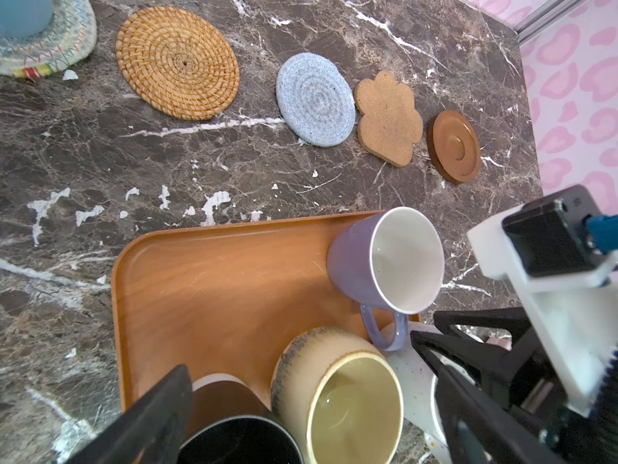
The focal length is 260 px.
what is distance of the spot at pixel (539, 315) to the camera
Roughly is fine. 13 centimeters
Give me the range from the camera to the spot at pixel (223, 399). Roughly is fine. 17 centimeters
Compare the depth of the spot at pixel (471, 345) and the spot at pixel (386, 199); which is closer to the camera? the spot at pixel (471, 345)
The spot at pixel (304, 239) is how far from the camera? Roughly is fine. 28 centimeters
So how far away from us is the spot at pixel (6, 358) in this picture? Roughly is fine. 18 centimeters
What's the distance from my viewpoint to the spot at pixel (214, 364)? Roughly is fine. 23 centimeters
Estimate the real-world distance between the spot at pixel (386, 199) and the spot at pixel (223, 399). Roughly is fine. 28 centimeters
